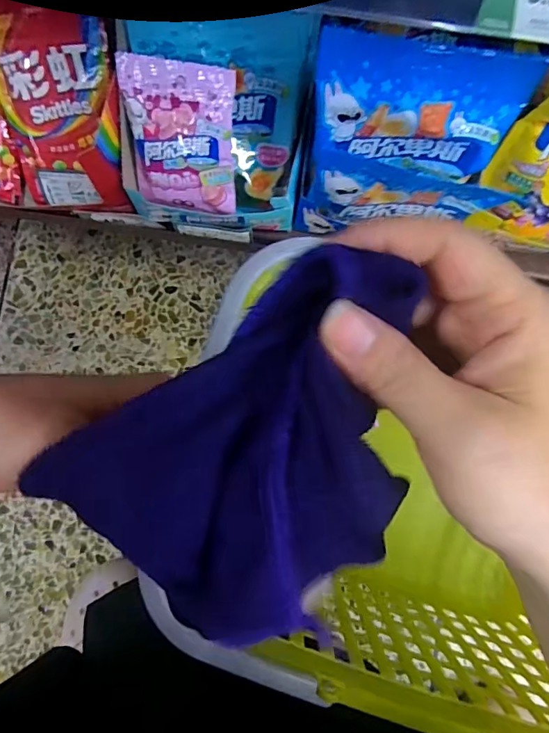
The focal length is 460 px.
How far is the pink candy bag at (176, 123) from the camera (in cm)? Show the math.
Endpoints: (177, 60), (177, 208)
True size ≈ 10.3 cm
Apparent size = 208 - 60 = 148 px
Distance from the camera = focal length × true size / apparent size = 460 × 10.3 / 148 = 32.0 cm
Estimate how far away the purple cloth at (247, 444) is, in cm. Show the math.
Endpoints: (88, 527), (424, 273)
True size ≈ 11.9 cm
Apparent size = √((424 - 88)² + (527 - 273)²) = 421 px
Distance from the camera = focal length × true size / apparent size = 460 × 11.9 / 421 = 13.0 cm
